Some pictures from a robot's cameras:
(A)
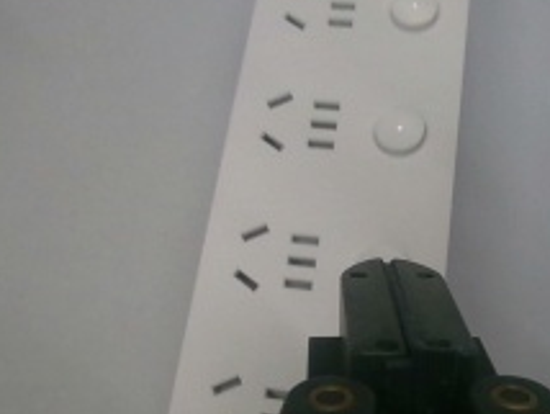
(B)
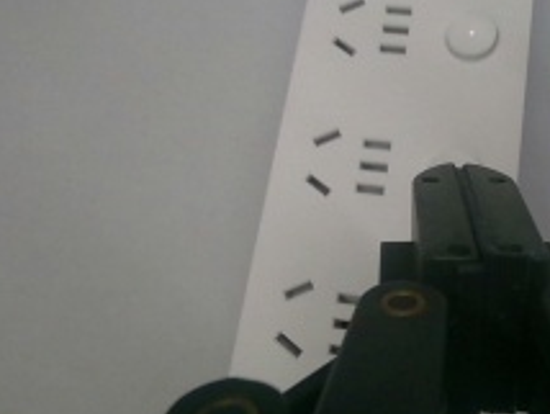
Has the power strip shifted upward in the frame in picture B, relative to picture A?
Yes.
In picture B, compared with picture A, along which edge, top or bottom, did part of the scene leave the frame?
Top.
